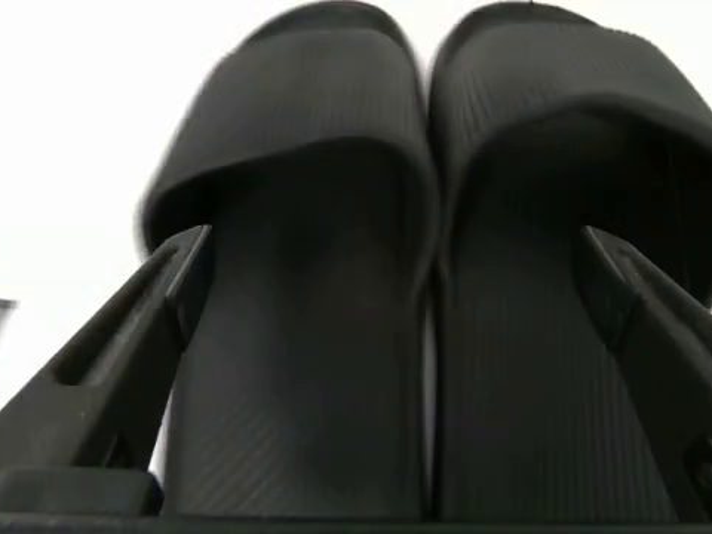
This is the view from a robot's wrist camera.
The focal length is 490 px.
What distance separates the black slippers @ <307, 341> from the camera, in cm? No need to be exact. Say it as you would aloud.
Fifteen centimetres
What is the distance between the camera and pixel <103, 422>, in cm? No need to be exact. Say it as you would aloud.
Seven centimetres
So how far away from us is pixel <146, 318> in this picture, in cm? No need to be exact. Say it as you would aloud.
Nine centimetres
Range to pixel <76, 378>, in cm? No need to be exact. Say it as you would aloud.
Eight centimetres
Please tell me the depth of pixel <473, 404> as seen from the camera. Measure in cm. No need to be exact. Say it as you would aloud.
Fourteen centimetres
